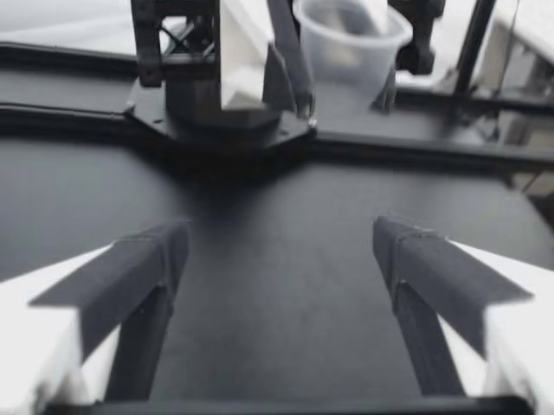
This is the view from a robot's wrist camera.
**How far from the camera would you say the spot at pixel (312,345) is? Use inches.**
Close to 14.5 inches.

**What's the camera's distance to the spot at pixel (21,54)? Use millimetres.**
It's roughly 681 millimetres from the lens.

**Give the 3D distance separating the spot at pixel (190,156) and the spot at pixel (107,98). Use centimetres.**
Approximately 15.3 centimetres.

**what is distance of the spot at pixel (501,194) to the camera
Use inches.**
I'd estimate 22.0 inches.

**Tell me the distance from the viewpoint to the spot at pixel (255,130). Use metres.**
That's 0.555 metres.

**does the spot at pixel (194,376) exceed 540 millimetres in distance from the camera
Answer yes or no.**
No

